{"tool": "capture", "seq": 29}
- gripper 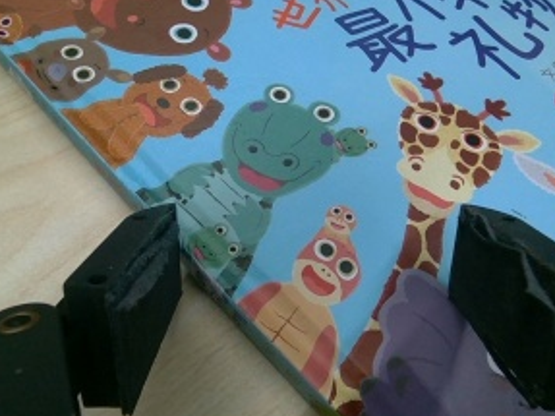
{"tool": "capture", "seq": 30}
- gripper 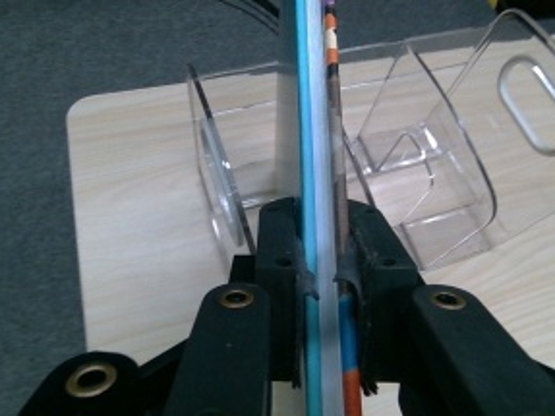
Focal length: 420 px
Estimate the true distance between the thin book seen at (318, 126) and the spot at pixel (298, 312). 4.3 cm
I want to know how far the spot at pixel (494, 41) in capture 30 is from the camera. 32.5 cm
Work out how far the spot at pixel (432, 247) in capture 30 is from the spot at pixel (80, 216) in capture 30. 30.6 cm
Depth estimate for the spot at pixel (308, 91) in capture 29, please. 12.5 cm
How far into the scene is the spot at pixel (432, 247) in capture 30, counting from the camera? 37.2 cm
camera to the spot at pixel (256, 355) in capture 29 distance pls 10.0 cm
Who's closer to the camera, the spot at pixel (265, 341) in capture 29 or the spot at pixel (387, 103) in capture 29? the spot at pixel (265, 341) in capture 29
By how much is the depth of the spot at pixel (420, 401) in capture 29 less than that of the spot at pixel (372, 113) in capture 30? 28.0 cm
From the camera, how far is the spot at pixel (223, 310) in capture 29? 9.6 cm
